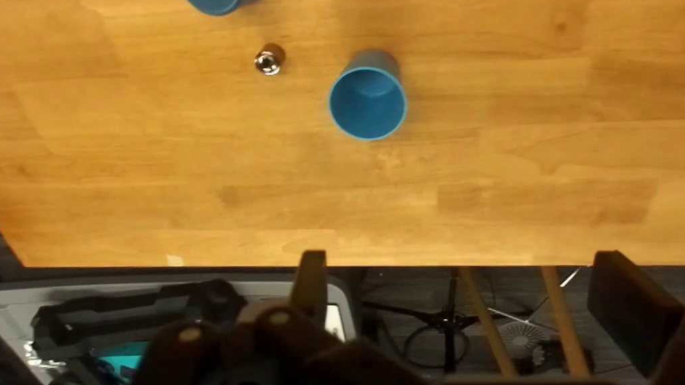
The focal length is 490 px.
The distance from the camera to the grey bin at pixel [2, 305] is 134.3 centimetres.
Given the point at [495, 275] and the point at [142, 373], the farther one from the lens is the point at [495, 275].
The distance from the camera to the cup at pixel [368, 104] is 55.0 centimetres.
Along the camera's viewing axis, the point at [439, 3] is 50.6 centimetres out.
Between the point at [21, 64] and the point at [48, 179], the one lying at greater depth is the point at [48, 179].
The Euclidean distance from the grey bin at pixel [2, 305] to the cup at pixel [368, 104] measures 127.5 centimetres.
